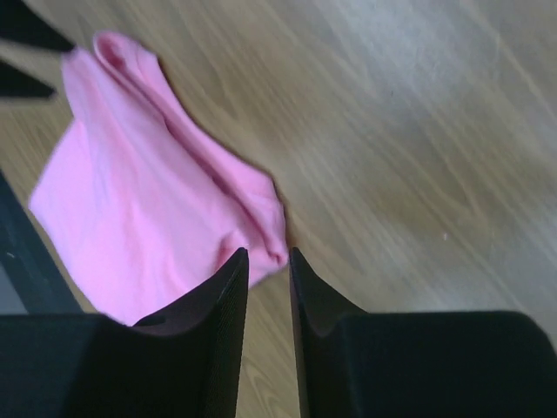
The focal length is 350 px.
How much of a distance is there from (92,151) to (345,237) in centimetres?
21.9

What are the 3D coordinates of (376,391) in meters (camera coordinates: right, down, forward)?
(0.009, 0.016, 0.031)

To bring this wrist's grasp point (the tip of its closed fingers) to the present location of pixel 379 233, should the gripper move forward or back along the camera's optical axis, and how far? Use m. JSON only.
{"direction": "forward", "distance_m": 0.057}

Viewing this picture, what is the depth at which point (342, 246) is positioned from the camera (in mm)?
220

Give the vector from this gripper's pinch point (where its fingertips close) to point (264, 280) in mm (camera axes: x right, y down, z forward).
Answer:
(-7, 32, 107)

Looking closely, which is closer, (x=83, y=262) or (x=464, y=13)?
(x=464, y=13)

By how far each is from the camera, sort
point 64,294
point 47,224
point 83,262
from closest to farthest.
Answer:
point 83,262 → point 47,224 → point 64,294

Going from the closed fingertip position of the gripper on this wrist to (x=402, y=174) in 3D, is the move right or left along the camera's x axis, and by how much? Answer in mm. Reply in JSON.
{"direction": "right", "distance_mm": 74}

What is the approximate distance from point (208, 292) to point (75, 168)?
272mm

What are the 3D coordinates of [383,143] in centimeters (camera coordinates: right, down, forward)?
(5.8, -3.9, 19.4)

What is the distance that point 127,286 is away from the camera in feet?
0.944

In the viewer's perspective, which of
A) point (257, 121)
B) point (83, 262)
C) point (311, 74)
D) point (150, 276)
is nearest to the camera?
point (311, 74)

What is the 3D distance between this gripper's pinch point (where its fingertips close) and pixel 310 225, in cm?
8.3

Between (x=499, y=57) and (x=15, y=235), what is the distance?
542 mm

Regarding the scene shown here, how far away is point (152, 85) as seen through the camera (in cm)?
26.2

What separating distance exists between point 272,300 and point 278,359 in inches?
1.95

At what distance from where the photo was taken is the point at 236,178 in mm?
238

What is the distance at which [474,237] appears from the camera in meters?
0.181

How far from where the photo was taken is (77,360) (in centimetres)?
3.4

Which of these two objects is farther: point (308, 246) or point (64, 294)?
point (64, 294)

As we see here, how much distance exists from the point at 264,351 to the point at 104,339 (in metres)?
0.251

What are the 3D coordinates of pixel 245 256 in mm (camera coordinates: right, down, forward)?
(-14, 19, 143)

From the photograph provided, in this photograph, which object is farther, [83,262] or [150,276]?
[83,262]

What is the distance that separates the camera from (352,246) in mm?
216

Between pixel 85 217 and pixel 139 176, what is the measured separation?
0.267ft

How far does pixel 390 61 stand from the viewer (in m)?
0.184

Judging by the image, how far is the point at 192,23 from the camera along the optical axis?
24.1 cm
